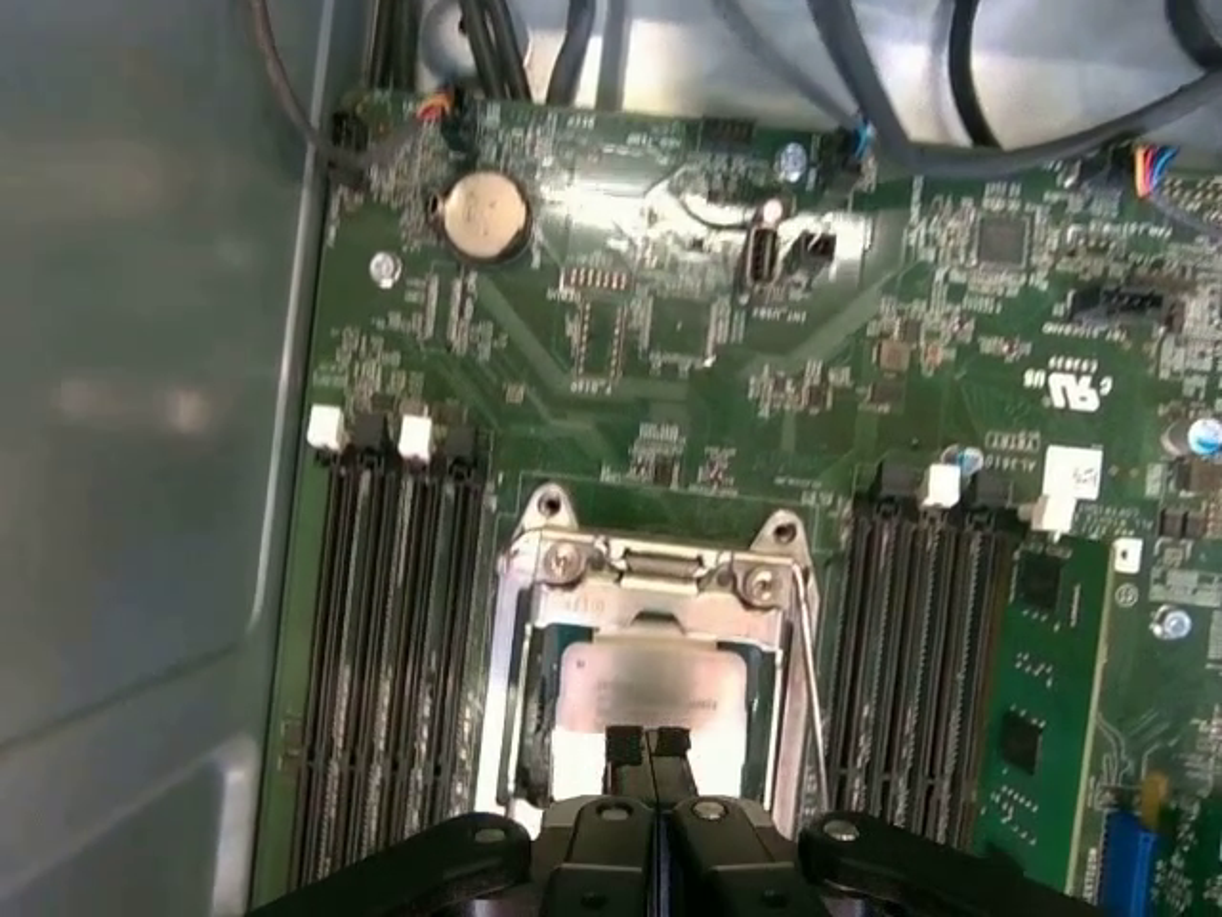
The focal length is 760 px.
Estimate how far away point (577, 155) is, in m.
0.182
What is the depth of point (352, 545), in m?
0.181
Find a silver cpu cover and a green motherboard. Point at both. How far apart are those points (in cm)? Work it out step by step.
Silver cpu cover: at (621, 629), depth ≈ 17.3 cm
Green motherboard: at (707, 325), depth ≈ 18.1 cm
Difference in the image plane ≈ 7.4 cm
Depth difference = 18.1 - 17.3 = 0.8 cm
Straight-line distance = √(difference in the image plane² + depth difference²) = √(7.4² + 0.8²) = 7.4 cm
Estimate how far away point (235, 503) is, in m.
0.164
